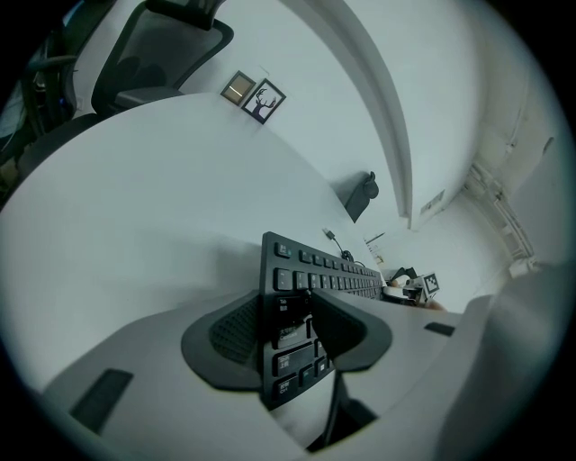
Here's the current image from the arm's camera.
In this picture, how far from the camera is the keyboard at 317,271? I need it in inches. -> 4.7 inches
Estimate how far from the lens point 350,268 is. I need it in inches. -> 6.1 inches
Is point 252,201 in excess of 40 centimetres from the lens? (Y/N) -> N
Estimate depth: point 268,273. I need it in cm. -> 9.5 centimetres
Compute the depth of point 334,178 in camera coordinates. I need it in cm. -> 104.4 centimetres
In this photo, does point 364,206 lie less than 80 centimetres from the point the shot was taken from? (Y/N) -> N
